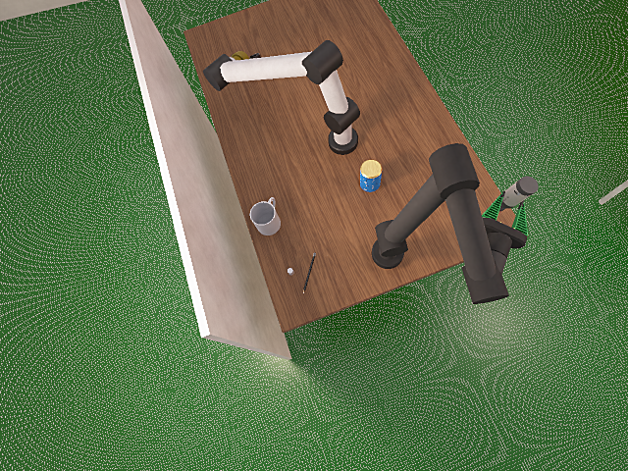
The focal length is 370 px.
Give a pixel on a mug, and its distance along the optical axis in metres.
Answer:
(264, 216), 1.370 metres

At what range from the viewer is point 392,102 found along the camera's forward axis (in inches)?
58.84

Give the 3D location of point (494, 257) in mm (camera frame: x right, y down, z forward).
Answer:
(424, 52, 882)

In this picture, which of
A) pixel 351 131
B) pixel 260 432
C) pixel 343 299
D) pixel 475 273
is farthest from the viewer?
pixel 260 432

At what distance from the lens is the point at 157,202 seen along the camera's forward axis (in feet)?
7.798

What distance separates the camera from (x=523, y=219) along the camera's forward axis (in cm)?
94.9

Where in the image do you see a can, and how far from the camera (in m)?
(370,176), 1.264 m

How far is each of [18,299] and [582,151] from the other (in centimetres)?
345.8

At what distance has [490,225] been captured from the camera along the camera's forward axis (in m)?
0.911

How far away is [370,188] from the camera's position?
133.6 cm

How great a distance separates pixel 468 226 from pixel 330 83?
0.644m

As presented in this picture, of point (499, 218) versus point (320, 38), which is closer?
point (499, 218)

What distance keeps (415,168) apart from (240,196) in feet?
2.162

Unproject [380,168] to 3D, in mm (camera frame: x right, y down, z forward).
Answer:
(225, -228, 1271)

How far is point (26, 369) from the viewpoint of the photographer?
6.832ft

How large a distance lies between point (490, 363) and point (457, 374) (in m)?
0.169

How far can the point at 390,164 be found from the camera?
139.7 centimetres

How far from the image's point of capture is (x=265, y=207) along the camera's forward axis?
4.345 ft

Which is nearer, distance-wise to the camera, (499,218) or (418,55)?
(499,218)

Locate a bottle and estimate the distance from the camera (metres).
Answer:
[519,192], 0.916 metres
